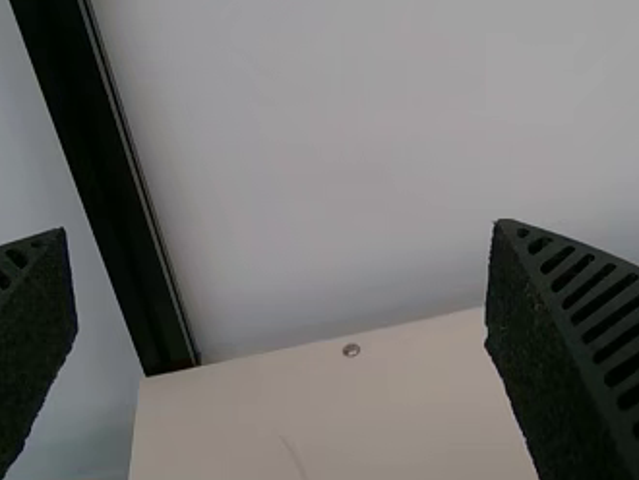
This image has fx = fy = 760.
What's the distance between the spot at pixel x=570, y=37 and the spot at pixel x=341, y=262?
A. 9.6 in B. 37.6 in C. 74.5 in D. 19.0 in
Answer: A
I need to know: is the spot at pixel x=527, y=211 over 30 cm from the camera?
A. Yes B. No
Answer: A
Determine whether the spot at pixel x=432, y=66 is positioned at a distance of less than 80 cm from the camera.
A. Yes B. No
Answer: A
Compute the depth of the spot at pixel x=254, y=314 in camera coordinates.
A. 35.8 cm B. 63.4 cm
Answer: B
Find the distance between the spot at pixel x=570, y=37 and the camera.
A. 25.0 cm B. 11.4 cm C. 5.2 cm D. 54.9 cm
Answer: D
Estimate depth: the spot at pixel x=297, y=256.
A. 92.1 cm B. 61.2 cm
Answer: B
